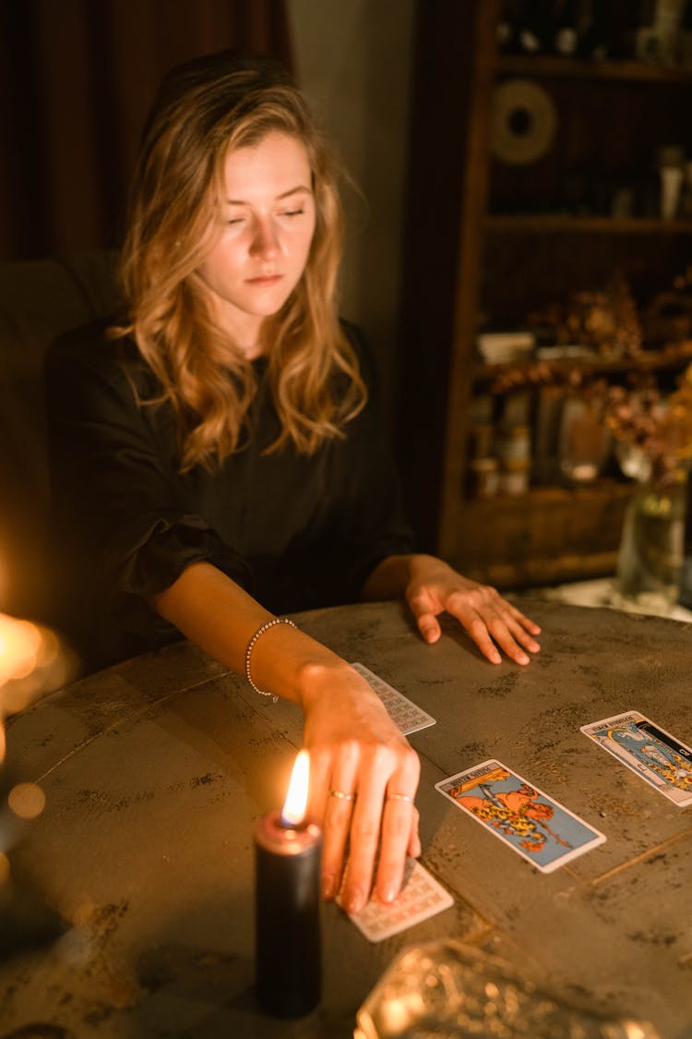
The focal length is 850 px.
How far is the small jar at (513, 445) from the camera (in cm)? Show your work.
Edge pixels: (517, 425), (517, 466)
Actual size ≈ 14.3 cm
Size in the image = 466 − 425 = 41 px
Depth = focal length × actual size ÷ size in the image = 850 × 14.3 ÷ 41 = 296.5 cm
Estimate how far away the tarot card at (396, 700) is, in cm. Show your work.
Edge pixels: (352, 664), (433, 725)
Actual size ≈ 12.3 cm
Size in the image = √((433 − 352)² + (725 − 664)²) = 101 px
Depth = focal length × actual size ÷ size in the image = 850 × 12.3 ÷ 101 = 103.5 cm
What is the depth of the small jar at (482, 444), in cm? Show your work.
Edge pixels: (482, 422), (482, 459)
Actual size ≈ 12.8 cm
Size in the image = 459 − 422 = 37 px
Depth = focal length × actual size ÷ size in the image = 850 × 12.8 ÷ 37 = 294.1 cm
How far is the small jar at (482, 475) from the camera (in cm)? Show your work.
Edge pixels: (484, 457), (484, 498)
Actual size ≈ 14.4 cm
Size in the image = 498 − 457 = 41 px
Depth = focal length × actual size ÷ size in the image = 850 × 14.4 ÷ 41 = 298.5 cm
